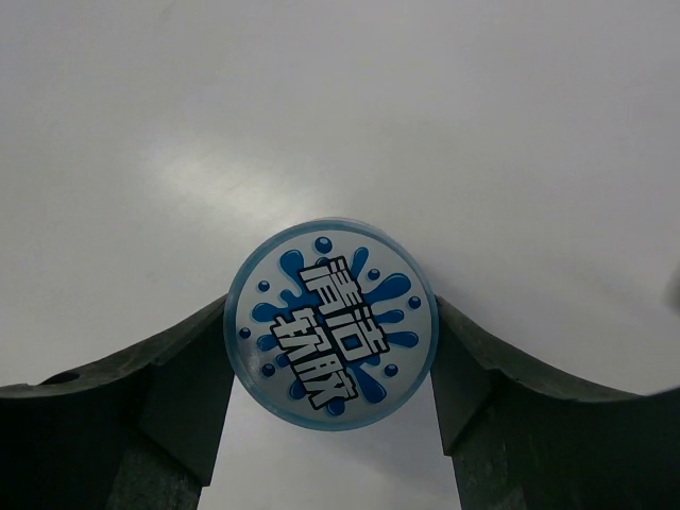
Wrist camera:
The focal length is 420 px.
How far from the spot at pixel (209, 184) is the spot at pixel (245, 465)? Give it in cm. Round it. 17 cm
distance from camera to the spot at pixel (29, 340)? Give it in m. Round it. 0.24 m
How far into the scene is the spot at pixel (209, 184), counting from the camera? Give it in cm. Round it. 24 cm
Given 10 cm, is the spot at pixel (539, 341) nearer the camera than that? no
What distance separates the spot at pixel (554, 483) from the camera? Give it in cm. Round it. 6 cm
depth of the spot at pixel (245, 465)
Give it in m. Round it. 0.24 m
